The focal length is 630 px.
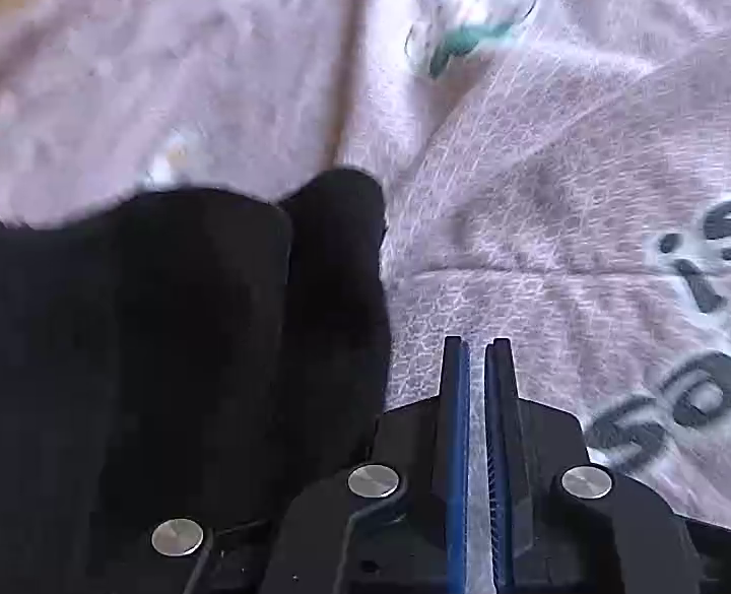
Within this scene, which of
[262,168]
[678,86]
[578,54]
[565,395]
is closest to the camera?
[565,395]

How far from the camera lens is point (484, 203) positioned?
16.3cm

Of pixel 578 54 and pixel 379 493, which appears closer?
pixel 379 493

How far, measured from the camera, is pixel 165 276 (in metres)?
0.136

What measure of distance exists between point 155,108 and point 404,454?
257 mm

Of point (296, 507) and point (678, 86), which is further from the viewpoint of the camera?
point (678, 86)

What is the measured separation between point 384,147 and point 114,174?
15.3 centimetres

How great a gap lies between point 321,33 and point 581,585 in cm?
24.5

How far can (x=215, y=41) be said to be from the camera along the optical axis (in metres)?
0.305

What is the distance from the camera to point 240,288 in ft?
0.415

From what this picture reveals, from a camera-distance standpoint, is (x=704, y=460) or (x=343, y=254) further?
(x=343, y=254)

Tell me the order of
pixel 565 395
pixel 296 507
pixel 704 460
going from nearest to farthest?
1. pixel 296 507
2. pixel 704 460
3. pixel 565 395

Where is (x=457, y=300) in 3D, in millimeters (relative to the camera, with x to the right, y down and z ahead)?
(23, 1, 154)

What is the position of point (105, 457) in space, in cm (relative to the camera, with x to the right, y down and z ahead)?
(-5.6, 3.5, 12.2)

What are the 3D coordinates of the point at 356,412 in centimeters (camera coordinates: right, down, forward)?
(-0.2, 2.2, 11.7)

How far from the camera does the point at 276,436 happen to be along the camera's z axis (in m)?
0.114

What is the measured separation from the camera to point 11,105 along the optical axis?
1.397 ft

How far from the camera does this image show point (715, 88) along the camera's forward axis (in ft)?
0.472

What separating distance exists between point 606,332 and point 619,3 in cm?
12.3

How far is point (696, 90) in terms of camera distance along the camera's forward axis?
14.6 centimetres

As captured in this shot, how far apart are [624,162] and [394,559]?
11.9cm

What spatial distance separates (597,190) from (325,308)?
7.6cm

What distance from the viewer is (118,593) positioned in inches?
2.63
